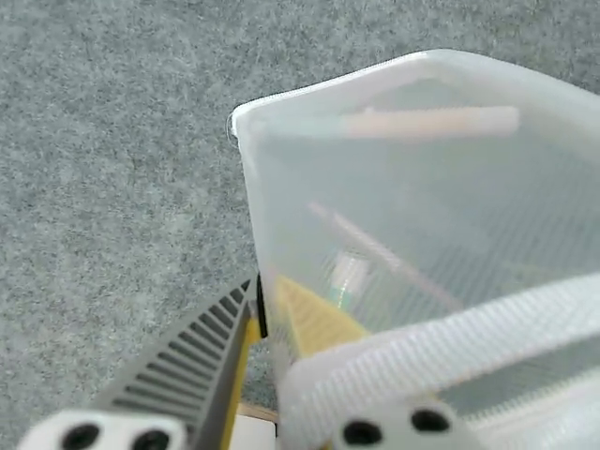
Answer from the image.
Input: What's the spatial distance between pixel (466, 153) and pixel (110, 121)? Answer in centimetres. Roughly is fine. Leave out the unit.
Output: 19
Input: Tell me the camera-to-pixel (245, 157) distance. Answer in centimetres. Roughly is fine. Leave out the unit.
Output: 23
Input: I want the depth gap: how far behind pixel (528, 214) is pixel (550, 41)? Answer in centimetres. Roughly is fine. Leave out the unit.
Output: 5
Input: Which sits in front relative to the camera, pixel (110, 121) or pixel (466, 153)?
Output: pixel (466, 153)
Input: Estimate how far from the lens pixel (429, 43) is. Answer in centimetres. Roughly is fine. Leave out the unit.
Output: 24
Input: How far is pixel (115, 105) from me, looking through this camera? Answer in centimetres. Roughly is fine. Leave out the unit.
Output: 23
